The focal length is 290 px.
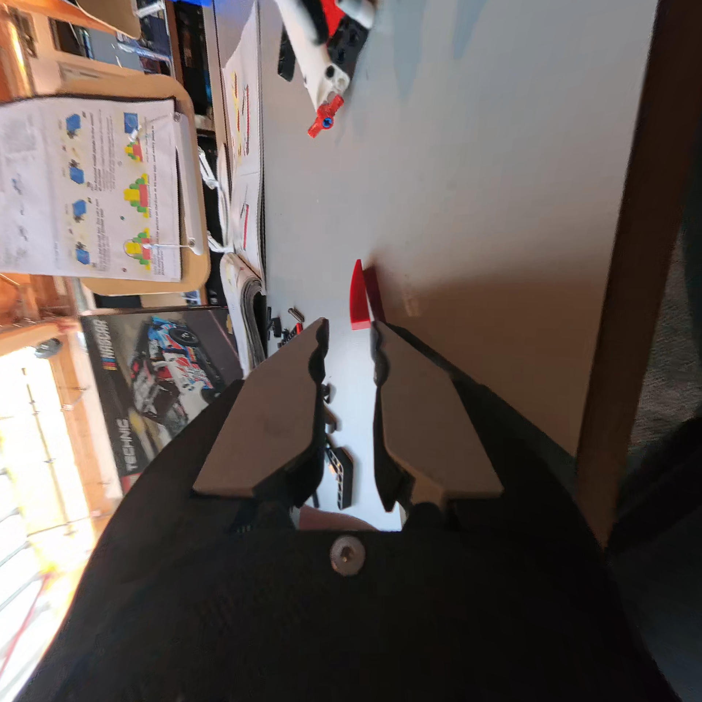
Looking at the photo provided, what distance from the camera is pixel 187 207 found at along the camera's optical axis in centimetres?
47.9

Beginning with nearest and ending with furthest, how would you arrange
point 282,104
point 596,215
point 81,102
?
point 596,215 → point 282,104 → point 81,102

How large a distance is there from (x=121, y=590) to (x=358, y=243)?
0.16 meters

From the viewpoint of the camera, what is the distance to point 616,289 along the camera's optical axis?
0.221 ft

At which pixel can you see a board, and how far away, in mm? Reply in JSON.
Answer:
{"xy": [95, 186], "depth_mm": 498}

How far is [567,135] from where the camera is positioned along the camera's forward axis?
0.07 metres

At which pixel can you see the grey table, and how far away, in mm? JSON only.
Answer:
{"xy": [475, 190], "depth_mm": 94}

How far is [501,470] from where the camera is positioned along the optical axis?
0.07 metres

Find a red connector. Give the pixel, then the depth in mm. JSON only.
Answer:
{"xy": [325, 116], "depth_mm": 155}

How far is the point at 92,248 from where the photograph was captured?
51.5 centimetres

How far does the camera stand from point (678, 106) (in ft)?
0.19

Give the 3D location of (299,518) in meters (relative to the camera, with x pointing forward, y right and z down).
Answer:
(0.287, -0.050, 0.163)

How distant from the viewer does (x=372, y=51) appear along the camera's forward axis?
13.1 cm

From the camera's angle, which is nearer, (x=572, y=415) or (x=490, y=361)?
(x=572, y=415)

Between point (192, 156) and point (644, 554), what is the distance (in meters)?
0.65

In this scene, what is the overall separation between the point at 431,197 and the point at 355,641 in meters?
0.12

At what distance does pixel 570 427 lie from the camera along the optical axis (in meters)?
0.08

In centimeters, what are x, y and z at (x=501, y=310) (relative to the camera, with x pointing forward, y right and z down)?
(9.1, 4.7, -1.3)

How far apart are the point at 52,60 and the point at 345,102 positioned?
836.4cm

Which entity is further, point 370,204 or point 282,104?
point 282,104
